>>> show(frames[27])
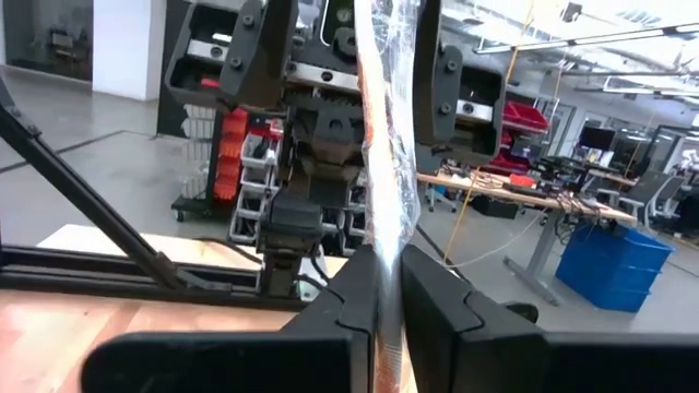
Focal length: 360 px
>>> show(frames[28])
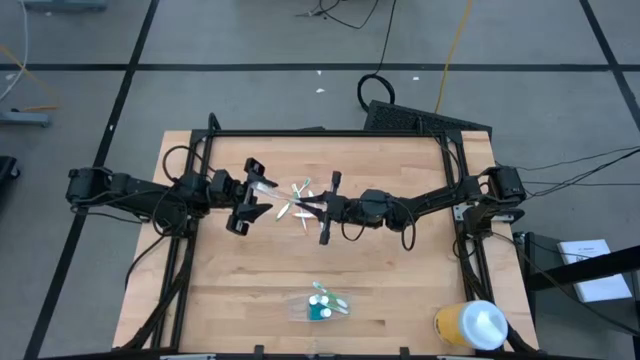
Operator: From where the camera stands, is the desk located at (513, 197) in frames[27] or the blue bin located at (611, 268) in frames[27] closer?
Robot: desk
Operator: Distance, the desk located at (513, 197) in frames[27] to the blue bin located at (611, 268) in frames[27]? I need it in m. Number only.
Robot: 1.122
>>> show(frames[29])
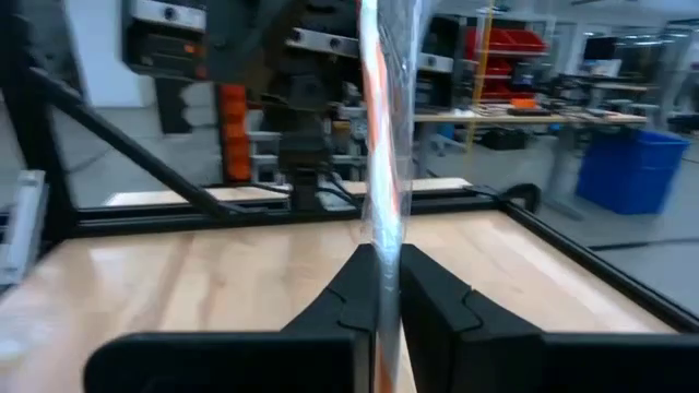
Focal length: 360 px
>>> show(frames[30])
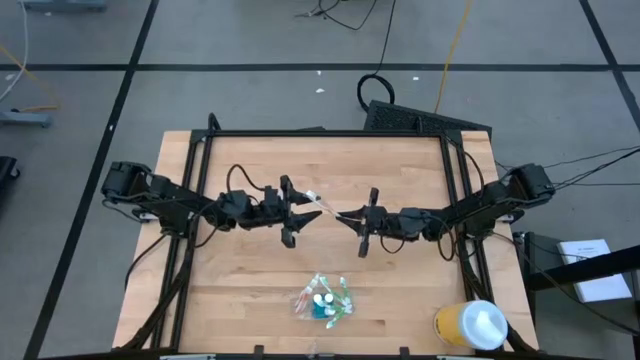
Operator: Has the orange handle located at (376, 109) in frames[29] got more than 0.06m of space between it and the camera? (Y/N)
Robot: Y
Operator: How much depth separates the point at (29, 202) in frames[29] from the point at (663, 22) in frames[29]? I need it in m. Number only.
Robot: 4.057
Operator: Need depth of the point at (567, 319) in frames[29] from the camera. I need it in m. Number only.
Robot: 0.391
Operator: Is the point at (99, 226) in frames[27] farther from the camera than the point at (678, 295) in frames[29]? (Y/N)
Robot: N
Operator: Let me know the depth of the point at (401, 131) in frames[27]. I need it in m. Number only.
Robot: 0.111
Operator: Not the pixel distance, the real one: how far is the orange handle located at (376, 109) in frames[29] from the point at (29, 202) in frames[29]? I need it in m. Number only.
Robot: 0.554
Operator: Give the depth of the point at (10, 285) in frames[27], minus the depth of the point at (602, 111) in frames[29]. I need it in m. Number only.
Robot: -2.257
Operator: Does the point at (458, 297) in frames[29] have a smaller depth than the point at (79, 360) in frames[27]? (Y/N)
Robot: Y
